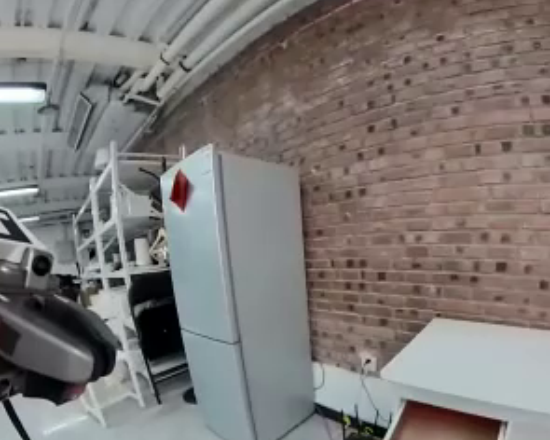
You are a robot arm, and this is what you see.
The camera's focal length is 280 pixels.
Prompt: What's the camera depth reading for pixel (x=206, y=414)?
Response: Its depth is about 1.40 m.

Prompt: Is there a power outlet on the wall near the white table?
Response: Yes, there is.

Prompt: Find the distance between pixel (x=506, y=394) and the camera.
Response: That's 0.41 m.

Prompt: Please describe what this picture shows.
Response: The picture shows an indoor space with a tall pale refrigerator bearing a red diamond-shaped decoration, standing against a brick wall between white shelving and a white table with an open drawer.

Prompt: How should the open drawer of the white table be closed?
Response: Push its front gently inward.

